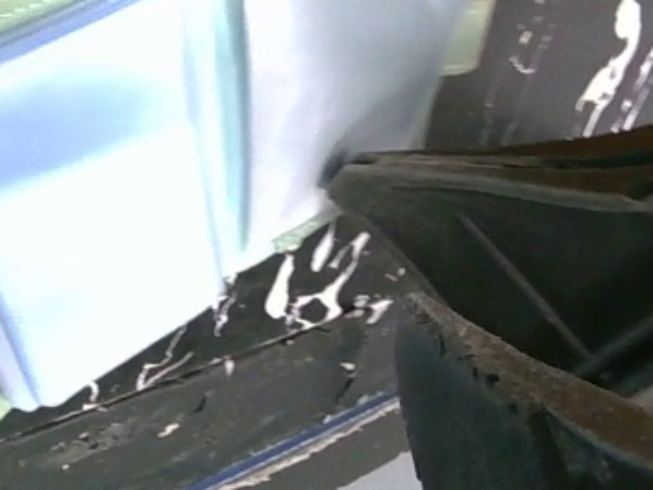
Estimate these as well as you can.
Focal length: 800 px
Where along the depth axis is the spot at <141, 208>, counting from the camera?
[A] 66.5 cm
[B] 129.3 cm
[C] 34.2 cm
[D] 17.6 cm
[D] 17.6 cm
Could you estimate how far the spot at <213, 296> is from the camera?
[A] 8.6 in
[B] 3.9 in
[A] 8.6 in
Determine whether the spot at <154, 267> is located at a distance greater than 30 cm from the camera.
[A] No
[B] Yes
[A] No
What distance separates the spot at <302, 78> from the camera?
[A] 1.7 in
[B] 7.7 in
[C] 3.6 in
[B] 7.7 in
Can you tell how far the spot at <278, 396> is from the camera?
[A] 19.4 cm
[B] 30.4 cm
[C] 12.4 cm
[B] 30.4 cm
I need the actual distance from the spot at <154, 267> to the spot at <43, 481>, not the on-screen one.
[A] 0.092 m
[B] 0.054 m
[A] 0.092 m
